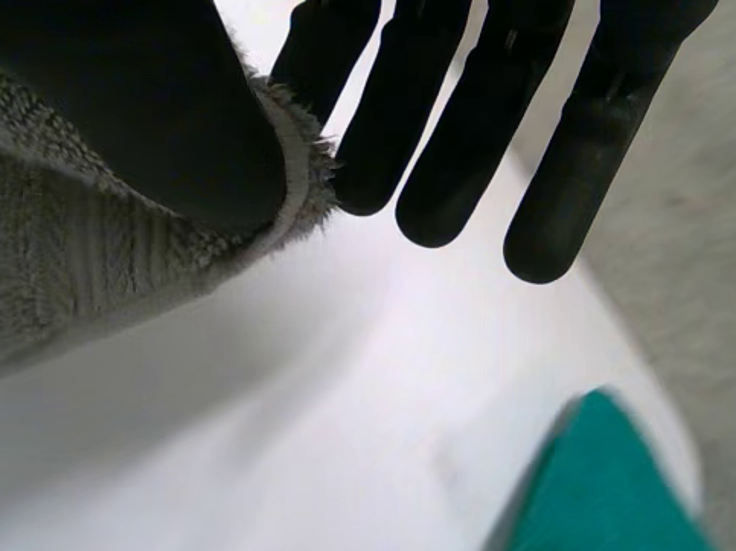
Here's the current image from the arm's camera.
### From the camera, how far is point [107, 408]?
A) 192 millimetres
B) 365 millimetres
A) 192 millimetres

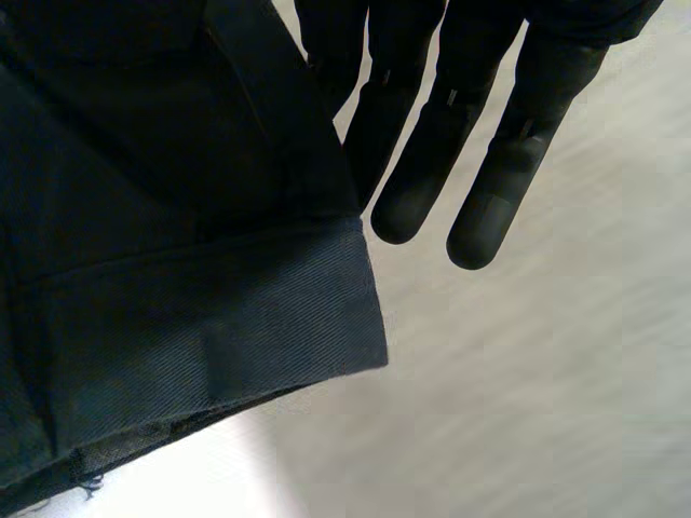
### From the camera, how far is point [514, 235]?
A) 992 millimetres
B) 267 millimetres
C) 514 millimetres
C) 514 millimetres

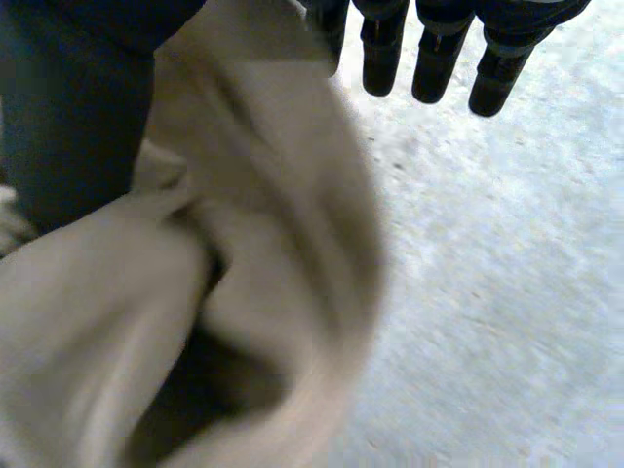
### From the camera, how far is point [486, 266]?
A) 567 millimetres
B) 283 millimetres
A) 567 millimetres

